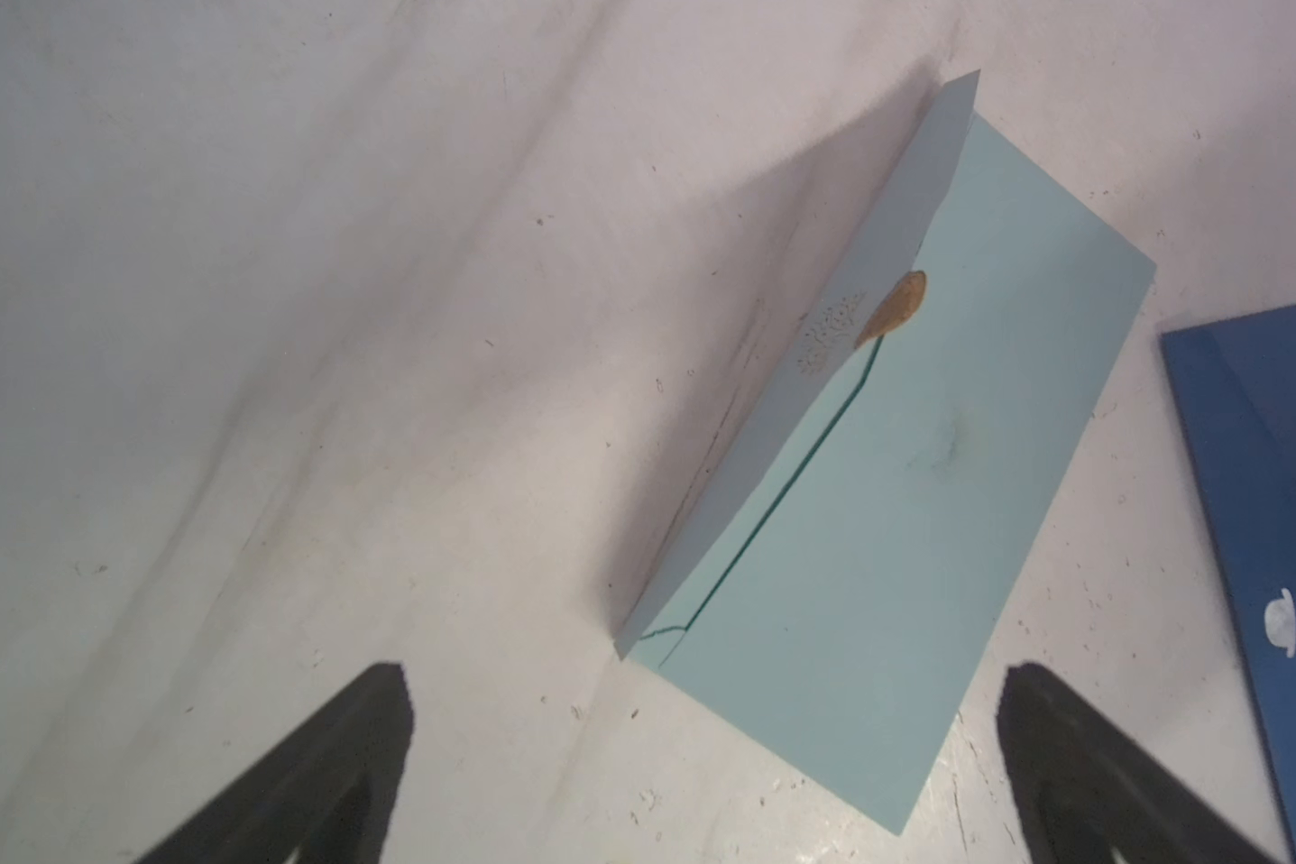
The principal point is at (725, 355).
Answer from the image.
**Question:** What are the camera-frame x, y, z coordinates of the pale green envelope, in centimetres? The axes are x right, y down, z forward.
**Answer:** (3.3, 8.0, 20.1)

